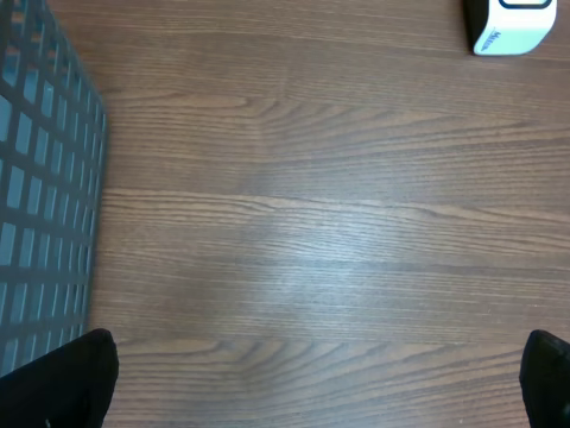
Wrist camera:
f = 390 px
Do I correct left or right to get aligned with the grey basket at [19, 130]? Going by the photo, left.
depth from camera for the grey basket I'd estimate 24.7 centimeters.
